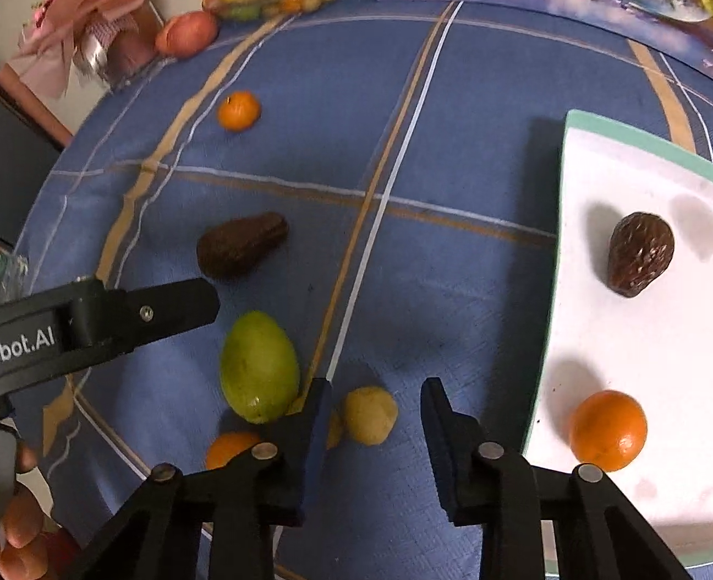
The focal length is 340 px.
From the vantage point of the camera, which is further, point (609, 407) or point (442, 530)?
point (442, 530)

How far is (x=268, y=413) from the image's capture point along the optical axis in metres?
0.135

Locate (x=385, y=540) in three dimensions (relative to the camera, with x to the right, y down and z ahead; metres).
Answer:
(0.012, 0.116, 0.125)

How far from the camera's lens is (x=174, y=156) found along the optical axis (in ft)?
0.844

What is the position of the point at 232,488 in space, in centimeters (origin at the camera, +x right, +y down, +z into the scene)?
(-2.8, 4.4, 6.2)

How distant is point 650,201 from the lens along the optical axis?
14.1cm

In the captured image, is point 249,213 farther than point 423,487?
Yes

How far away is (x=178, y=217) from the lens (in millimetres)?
226

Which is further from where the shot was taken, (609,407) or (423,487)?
(423,487)

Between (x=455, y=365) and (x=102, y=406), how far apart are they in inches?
9.73

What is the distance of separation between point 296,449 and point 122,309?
6.8 centimetres

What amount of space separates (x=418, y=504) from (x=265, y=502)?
3.77 inches

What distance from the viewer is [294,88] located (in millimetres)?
244

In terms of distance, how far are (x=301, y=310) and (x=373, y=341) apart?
0.042m

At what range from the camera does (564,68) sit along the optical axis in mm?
189

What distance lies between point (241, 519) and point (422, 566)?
0.382ft

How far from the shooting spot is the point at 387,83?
8.64 inches

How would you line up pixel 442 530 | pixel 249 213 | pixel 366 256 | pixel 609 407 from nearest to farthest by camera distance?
pixel 609 407 < pixel 442 530 < pixel 366 256 < pixel 249 213

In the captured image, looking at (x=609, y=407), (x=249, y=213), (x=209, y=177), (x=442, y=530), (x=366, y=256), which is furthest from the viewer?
(x=209, y=177)

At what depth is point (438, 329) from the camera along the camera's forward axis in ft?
0.507

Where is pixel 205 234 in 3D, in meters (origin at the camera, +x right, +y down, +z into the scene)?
(-0.086, -0.032, 0.177)

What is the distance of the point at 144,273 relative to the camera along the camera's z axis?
0.217 m

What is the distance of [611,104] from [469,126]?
0.399ft
